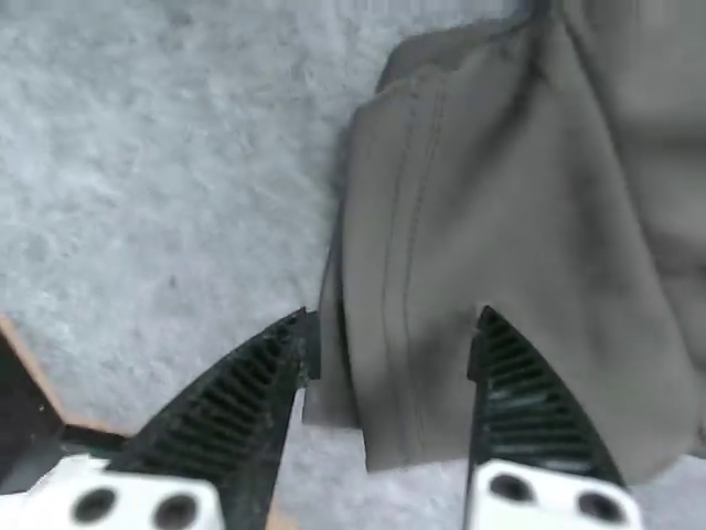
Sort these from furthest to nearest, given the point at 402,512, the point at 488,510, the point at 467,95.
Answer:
the point at 402,512, the point at 467,95, the point at 488,510

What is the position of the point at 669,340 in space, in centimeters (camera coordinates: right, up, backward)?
(8.7, -2.2, -13.6)

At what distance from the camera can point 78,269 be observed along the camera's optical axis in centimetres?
13.6

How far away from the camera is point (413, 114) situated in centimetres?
11.5

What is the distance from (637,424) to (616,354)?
0.025 m

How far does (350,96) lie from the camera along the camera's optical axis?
0.114 meters

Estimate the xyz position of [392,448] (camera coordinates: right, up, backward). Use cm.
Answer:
(1.5, -6.1, -16.2)

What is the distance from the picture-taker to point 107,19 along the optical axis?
107 mm

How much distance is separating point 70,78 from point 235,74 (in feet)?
0.123

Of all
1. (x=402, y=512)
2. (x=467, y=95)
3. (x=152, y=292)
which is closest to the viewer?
(x=467, y=95)

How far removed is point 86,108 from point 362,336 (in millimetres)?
90

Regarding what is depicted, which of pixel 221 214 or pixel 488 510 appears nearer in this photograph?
pixel 488 510

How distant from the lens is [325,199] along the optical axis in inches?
4.91

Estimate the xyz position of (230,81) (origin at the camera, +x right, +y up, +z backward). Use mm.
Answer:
(-26, 40, -113)

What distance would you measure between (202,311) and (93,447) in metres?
0.068

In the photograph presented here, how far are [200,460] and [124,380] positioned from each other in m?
0.083

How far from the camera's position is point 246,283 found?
0.447ft

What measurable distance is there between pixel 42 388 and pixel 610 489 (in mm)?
156

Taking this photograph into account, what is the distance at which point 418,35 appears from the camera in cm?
10.8

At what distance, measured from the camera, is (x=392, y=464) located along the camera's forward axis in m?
0.165

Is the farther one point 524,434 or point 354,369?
point 354,369

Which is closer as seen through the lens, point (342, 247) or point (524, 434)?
point (524, 434)

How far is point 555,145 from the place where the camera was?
118 millimetres
